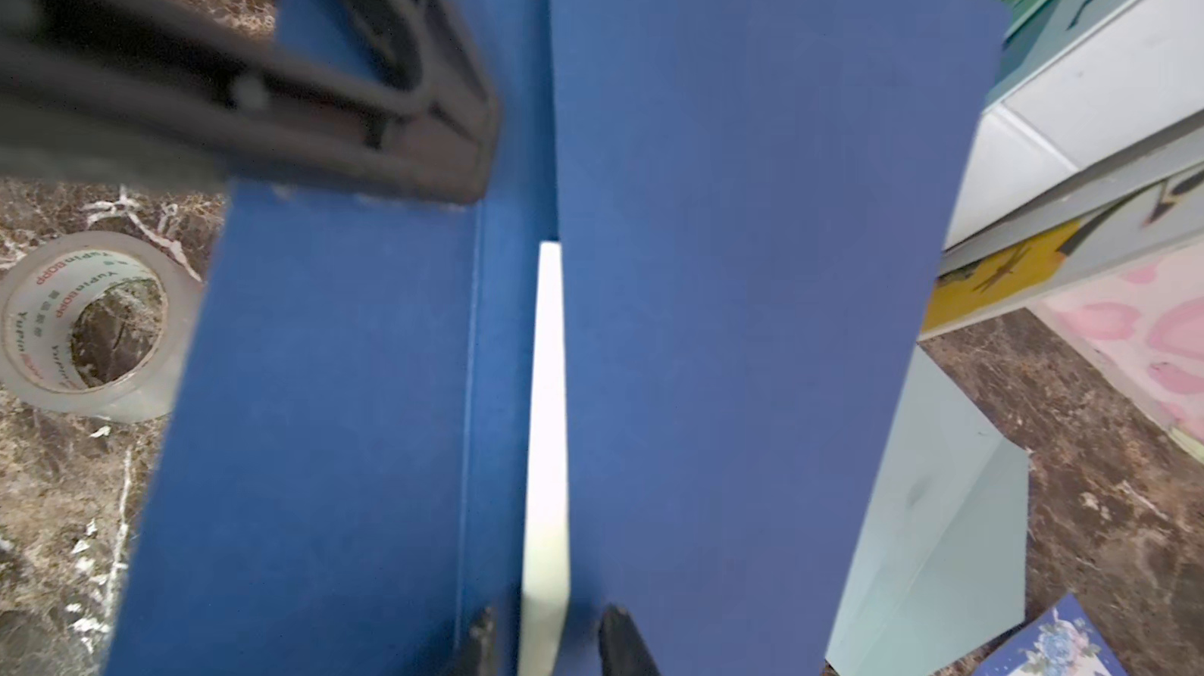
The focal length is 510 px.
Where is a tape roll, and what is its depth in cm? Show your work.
Position in the image: (45, 294)
Opposite edges: (67, 412), (111, 232)
Apparent size = sqrt((111 - 67)^2 + (412 - 232)^2) = 185 px
True size: about 9.7 cm
Depth = focal length * true size / apparent size = 510 * 9.7 / 185 = 26.7 cm
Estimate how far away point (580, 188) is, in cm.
9.1
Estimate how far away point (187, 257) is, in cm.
34.0
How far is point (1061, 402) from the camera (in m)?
0.411
